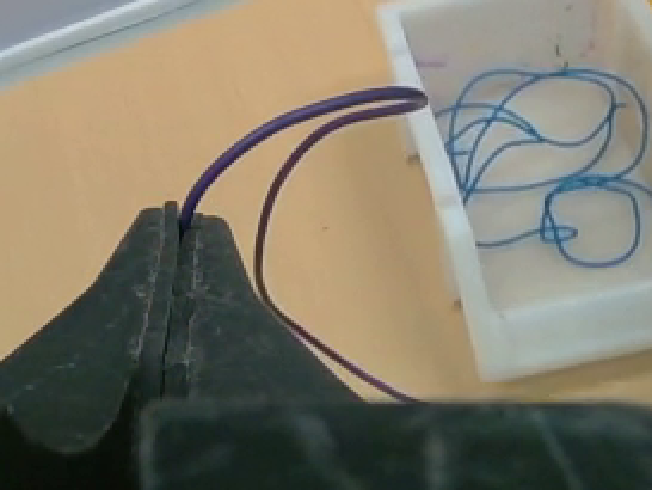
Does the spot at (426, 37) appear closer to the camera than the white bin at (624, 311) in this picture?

No

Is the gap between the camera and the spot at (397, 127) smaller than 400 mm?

No

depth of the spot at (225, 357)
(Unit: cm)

About 8.9 cm

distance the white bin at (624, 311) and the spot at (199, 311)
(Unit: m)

About 0.329 m

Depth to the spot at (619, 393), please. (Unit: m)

About 0.420 m

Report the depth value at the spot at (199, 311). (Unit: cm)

About 10.1 cm

